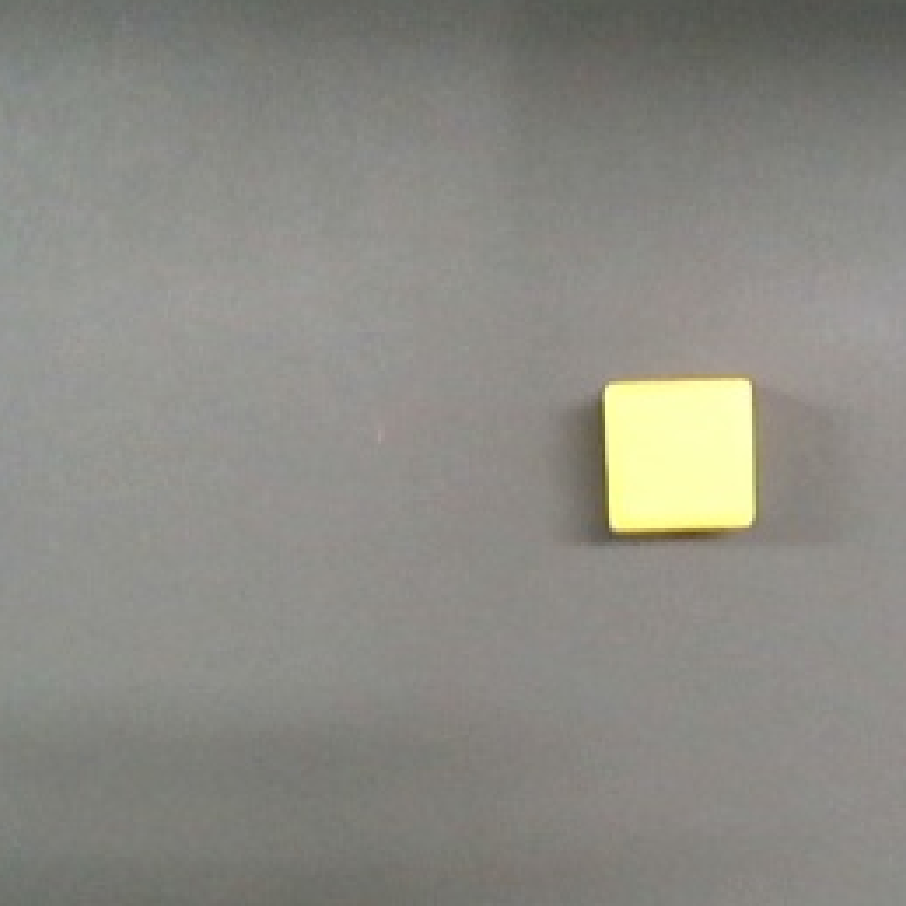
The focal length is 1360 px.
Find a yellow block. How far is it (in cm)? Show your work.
Pixel: (680, 439)
Opposite edges: (677, 383), (684, 530)
Apparent span = √((684 − 677)² + (530 − 383)²) = 147 px
Real span ≈ 5.0 cm
Distance = focal length × real span / apparent span = 1360 × 5.0 / 147 = 46.3 cm
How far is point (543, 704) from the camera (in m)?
0.529
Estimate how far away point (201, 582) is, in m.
0.524
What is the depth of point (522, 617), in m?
0.524
